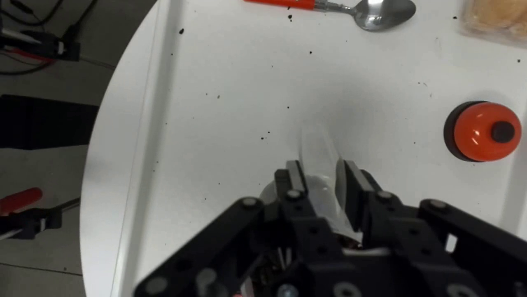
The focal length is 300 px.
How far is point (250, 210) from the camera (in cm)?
11.6
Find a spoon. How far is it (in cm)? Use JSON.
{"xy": [377, 15], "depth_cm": 33.8}
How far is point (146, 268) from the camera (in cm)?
38.0
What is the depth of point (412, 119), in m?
0.357
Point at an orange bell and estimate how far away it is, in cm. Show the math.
Position in the image: (482, 132)
Opposite edges: (482, 101), (482, 161)
Size in the image = 161 - 101 = 60 px
Real size ≈ 6.6 cm
Depth = focal length * real size / size in the image = 300 * 6.6 / 60 = 33.0 cm
